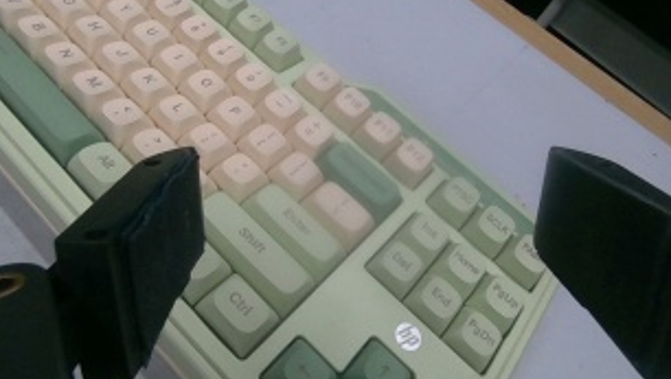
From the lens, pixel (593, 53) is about 150.3 centimetres away.
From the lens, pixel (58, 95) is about 18.0 centimetres away.
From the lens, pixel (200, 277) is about 15.7 centimetres away.
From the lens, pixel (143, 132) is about 18.0 centimetres away.
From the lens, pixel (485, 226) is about 20.3 centimetres away.
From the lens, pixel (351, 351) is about 16.7 centimetres away.
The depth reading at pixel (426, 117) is 29.7 centimetres.
